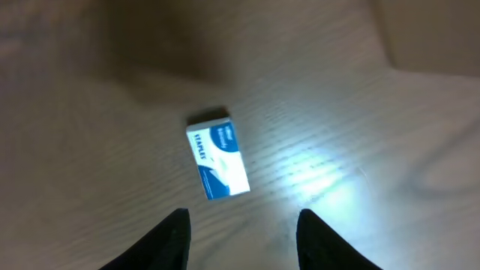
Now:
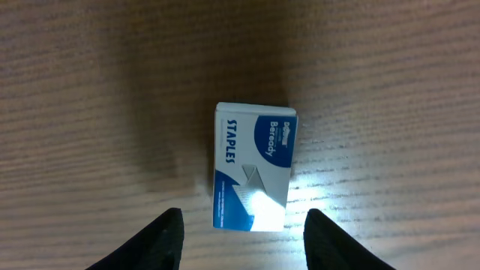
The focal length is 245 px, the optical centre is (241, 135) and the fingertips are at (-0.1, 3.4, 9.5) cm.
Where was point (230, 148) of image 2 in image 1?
[201, 150]
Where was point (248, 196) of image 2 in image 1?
[220, 174]
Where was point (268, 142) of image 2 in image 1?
[220, 141]
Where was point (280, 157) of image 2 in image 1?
[231, 146]
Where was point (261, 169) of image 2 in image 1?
[222, 156]
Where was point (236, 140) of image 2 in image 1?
[202, 145]
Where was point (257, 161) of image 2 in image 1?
[218, 153]
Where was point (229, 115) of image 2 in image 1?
[194, 132]
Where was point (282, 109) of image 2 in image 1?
[221, 119]
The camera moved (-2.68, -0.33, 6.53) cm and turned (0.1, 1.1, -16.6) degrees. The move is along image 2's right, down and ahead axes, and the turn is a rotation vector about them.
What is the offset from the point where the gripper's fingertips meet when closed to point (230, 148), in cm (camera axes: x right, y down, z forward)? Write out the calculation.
Same point in image 1: (201, 150)
Lens distortion: small
Without the rotation = (201, 150) rotated by (-0.1, -1.1, 16.6) degrees = (194, 138)
Disparity in x = 194 - 230 = -36 px
Pixels from centre = 194 - 241 = -47 px
Depth = (focal length * move right - pixels from centre * move ahead) / disparity = (245 * (-2.68) - (-47) * 6.53) / (-36) = (-656.6 - (-306.91)) / (-36) = -349.69 / (-36) = 9.7 cm
Right of the camera = (x - centre x) * depth / focal length = (230 - 241) * 9.7 / 245 = -0.4 cm
Down from the camera = (y - centre y) * depth / focal length = (148 - 135) * 9.7 / 245 = 0.5 cm
Offset = (right, down, depth) - fingertips = (-0.4, 0.5, 9.7) - (-0.1, 3.4, 9.5) = (-0.3, -2.9, 0.2) cm
Between the fingers? no
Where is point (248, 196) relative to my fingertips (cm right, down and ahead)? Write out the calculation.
Same point in image 1: (220, 174)
Lens distortion: small
Without the rotation = (220, 174) rotated by (-0.1, -1.1, 16.6) degrees = (205, 166)
Disparity in x = 205 - 248 = -43 px
Pixels from centre = 205 - 241 = -36 px
Depth = (focal length * move right - pixels from centre * move ahead) / disparity = (245 * (-2.68) - (-36) * 6.53) / (-43) = (-656.6 - (-235.08)) / (-43) = -421.52 / (-43) = 9.8 cm
Right of the camera = (x - centre x) * depth / focal length = (248 - 241) * 9.8 / 245 = 0.3 cm
Down from the camera = (y - centre y) * depth / focal length = (196 - 135) * 9.8 / 245 = 2.4 cm
Offset = (right, down, depth) - fingertips = (0.3, 2.4, 9.8) - (-0.1, 3.4, 9.5) = (0.4, -1.0, 0.3) cm
Between the fingers? maybe
